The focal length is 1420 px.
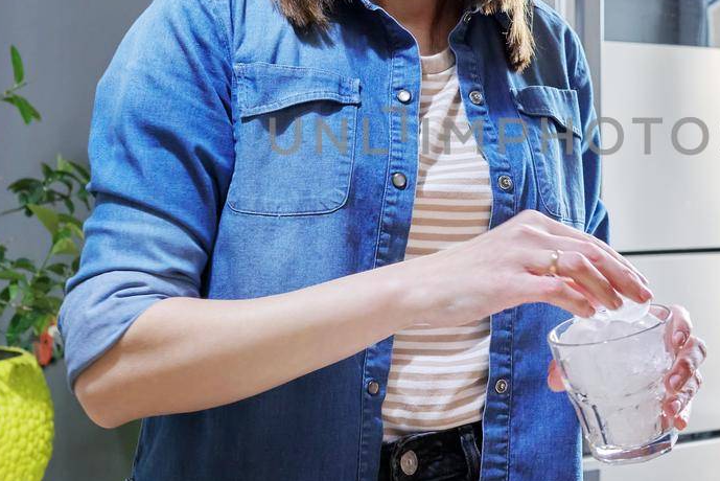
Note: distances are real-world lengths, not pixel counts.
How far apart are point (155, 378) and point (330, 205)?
23 centimetres

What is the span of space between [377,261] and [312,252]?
61 mm

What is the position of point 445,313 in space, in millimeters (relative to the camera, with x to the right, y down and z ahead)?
(61, 51, 1018)

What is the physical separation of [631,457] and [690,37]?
3.95 ft

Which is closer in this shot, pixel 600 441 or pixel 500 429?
pixel 600 441

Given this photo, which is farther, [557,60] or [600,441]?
[557,60]

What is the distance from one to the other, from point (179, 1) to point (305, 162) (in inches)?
6.7

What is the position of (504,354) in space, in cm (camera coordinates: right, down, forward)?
(13, 10, 126)

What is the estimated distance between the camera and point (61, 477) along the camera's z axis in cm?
197

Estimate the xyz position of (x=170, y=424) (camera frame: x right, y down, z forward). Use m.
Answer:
(-0.16, 0.16, 1.26)

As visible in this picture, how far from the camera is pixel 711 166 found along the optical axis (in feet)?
6.82

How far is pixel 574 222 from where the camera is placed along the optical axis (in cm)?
137

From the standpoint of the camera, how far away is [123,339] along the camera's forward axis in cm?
107

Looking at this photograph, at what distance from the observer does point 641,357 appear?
945mm

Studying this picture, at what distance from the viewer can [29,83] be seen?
199cm

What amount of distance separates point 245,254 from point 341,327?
0.18 m

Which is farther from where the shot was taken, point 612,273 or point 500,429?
point 500,429

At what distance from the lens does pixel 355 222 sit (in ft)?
4.03

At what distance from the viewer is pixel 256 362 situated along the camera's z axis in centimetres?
106

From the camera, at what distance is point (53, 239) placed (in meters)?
1.79

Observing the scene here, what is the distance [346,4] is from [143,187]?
0.27 metres
